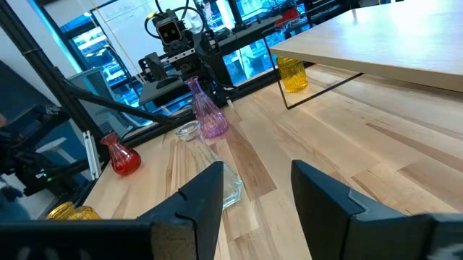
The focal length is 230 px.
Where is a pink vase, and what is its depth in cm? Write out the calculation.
Position in the image: (210, 115)
Endpoints: (190, 78), (219, 135)
Size in the image = sqrt((219 - 190)^2 + (135 - 78)^2) = 64 px
True size ≈ 15.0 cm
Depth = focal length * true size / size in the image = 230 * 15.0 / 64 = 53.9 cm
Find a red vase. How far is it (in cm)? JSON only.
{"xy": [126, 159], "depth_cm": 57.4}
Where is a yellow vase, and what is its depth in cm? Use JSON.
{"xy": [291, 69], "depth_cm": 59.2}
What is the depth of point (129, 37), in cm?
258.5
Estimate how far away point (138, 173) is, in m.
0.558
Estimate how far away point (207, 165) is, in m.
0.464
